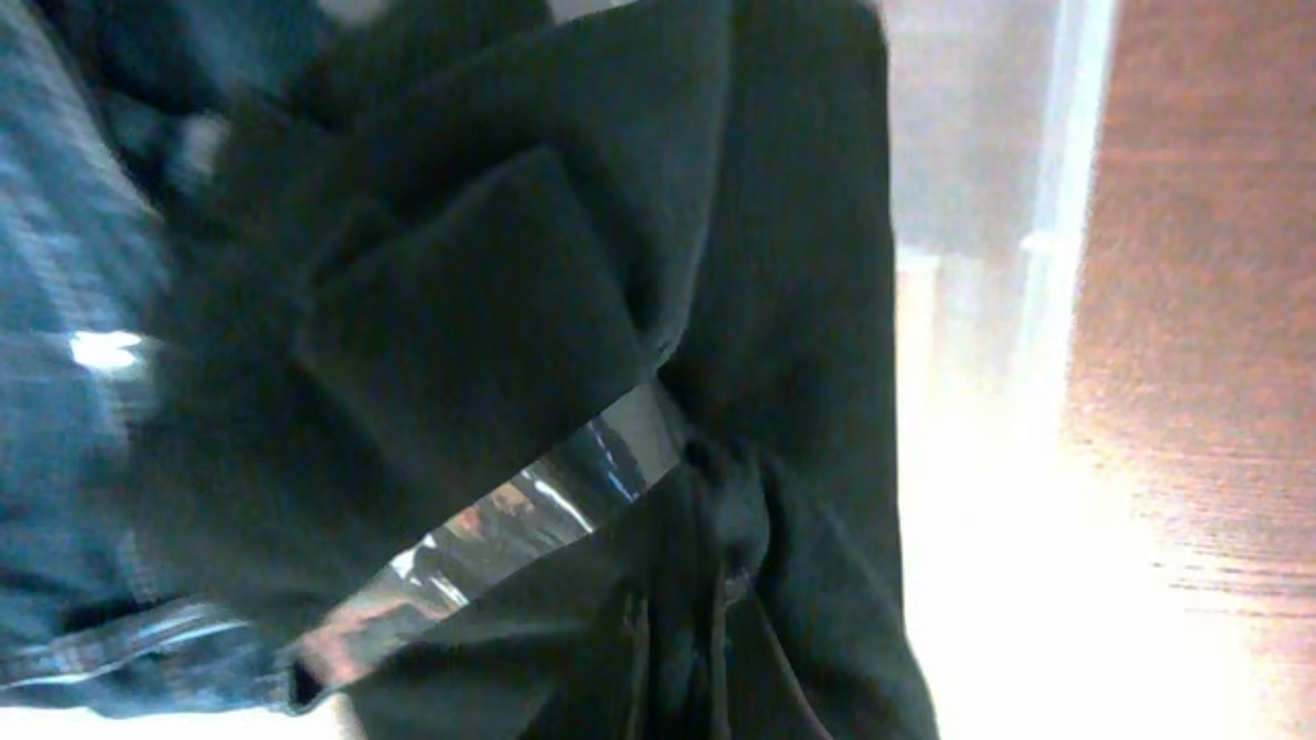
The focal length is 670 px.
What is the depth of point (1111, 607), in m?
0.278
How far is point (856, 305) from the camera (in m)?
0.170
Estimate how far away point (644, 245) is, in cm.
16.0
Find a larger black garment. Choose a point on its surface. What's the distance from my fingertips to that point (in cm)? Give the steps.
Where the fingertips would meet: at (650, 612), depth ≈ 9.5 cm
Larger black garment: at (545, 214), depth ≈ 15.6 cm
Forward = object depth - fingertip depth = 15.6 - 9.5 = 6.1 cm
Right of the fingertips ≈ -2.5 cm
Down from the fingertips ≈ -7.1 cm
Straight-line distance = √(forward² + right² + down²) = √(6.1² + (-2.5)² + (-7.1)²) = 9.7 cm
